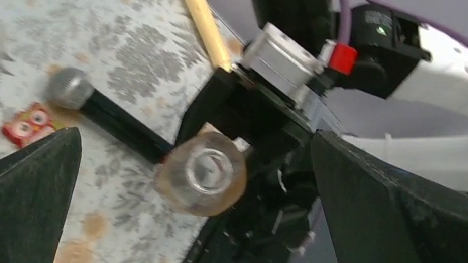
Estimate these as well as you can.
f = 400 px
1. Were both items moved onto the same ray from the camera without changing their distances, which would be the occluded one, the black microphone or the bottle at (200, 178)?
The black microphone.
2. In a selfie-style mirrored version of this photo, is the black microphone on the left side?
No.
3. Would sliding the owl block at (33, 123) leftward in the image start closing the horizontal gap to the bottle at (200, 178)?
No.
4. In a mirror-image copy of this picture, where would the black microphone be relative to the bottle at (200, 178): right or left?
Right.
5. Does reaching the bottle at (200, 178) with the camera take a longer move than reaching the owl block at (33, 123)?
No.
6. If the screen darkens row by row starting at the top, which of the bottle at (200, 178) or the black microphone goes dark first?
The black microphone.
